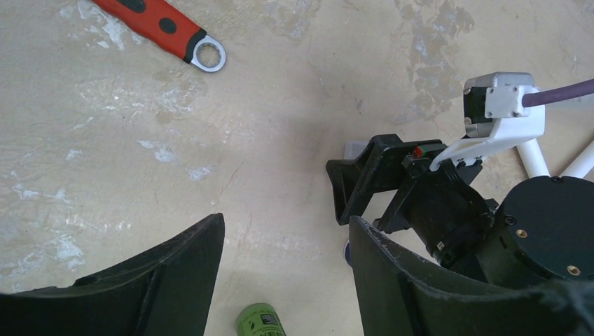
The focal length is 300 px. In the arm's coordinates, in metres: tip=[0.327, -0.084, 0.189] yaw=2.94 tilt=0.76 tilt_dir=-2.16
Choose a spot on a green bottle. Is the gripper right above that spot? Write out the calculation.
Green bottle: pixel (260, 320)
Going straight down, the gripper lands at: (233, 168)
Gap right in the image: about 0.022 m
Gap up in the image: about -0.163 m
Image right, in the arm's axes = (cos(yaw), sin(yaw)) = (cos(2.94), sin(2.94)) = (-0.980, 0.200)
Image up, in the arm's axes = (-sin(yaw), cos(yaw)) = (-0.200, -0.980)
Move = gap right * image right + gap up * image up = 0.022 * (-0.980, 0.200) + (-0.163) * (-0.200, -0.980) = (0.011, 0.164) m
New position = tip + move = (0.327, -0.084) + (0.011, 0.164) = (0.338, 0.080) m
Distance to move = sqrt(0.011^2 + 0.164^2) = 0.164 m
Lined up (within 0.02 m)? 0.164 >= 0.02, so no
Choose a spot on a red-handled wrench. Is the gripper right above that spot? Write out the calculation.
Red-handled wrench: pixel (164, 28)
Going straight down, the gripper lands at: (233, 168)
Gap right in the image: about -0.059 m
Gap up in the image: about 0.128 m
Image right, in the arm's axes = (cos(yaw), sin(yaw)) = (cos(2.94), sin(2.94)) = (-0.980, 0.200)
Image up, in the arm's axes = (-sin(yaw), cos(yaw)) = (-0.200, -0.980)
Move = gap right * image right + gap up * image up = -0.059 * (-0.980, 0.200) + 0.128 * (-0.200, -0.980) = (0.032, -0.137) m
New position = tip + move = (0.327, -0.084) + (0.032, -0.137) = (0.359, -0.221) m
Distance to move = sqrt(0.032^2 + (-0.137)^2) = 0.141 m
Lined up (within 0.02 m)? 0.141 >= 0.02, so no
